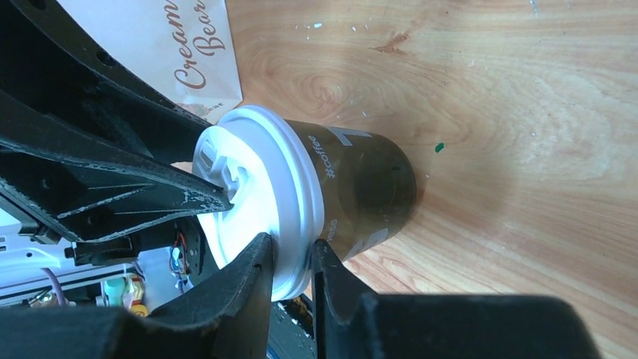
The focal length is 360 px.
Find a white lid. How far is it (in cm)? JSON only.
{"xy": [250, 156], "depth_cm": 14.2}
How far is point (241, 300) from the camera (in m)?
0.08
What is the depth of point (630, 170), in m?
0.13
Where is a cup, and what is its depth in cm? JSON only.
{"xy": [317, 180], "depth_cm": 14.0}
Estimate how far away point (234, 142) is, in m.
0.15
